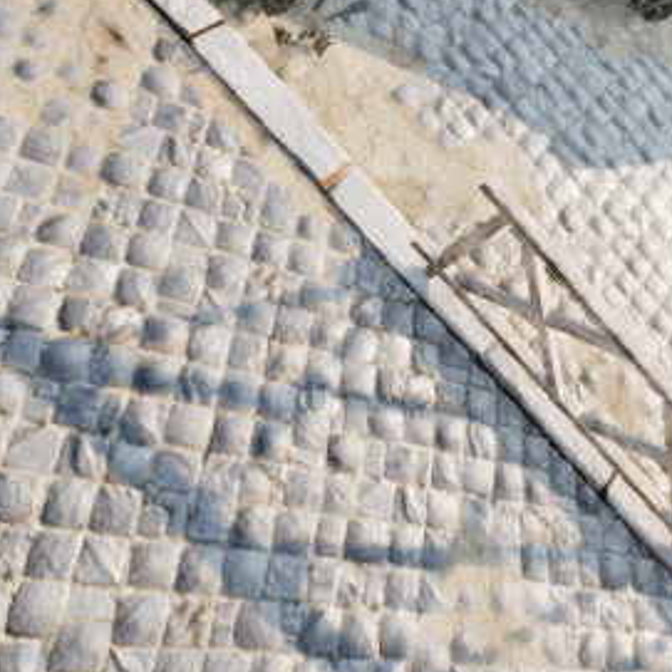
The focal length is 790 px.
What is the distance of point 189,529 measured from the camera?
5.05m

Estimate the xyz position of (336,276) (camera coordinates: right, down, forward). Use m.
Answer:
(0.02, -0.45, 5.80)

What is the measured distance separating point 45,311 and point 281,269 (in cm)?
142

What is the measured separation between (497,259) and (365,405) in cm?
168

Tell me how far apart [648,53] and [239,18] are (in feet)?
15.1

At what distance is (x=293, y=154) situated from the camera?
19.2 feet

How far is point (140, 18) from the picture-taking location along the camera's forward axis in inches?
227

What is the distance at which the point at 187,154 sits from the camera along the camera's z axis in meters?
5.63

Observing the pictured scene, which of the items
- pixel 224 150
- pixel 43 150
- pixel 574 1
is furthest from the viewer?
pixel 574 1

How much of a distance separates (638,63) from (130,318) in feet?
19.2

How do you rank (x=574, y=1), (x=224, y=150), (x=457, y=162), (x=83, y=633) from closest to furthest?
(x=83, y=633) → (x=224, y=150) → (x=457, y=162) → (x=574, y=1)

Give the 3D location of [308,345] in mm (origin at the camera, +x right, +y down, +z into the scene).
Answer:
(-146, 33, 5588)

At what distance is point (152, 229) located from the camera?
17.7ft

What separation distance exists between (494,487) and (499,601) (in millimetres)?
718

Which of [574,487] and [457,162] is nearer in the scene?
[574,487]

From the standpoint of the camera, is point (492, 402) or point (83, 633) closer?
point (83, 633)

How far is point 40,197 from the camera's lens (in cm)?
521

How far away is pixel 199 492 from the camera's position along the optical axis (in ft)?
16.8

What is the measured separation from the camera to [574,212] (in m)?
6.84

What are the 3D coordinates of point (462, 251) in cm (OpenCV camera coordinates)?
(90, -60, 554)

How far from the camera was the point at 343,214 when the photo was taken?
5930 millimetres

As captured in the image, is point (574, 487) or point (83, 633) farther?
point (574, 487)

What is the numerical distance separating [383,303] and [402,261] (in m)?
0.36
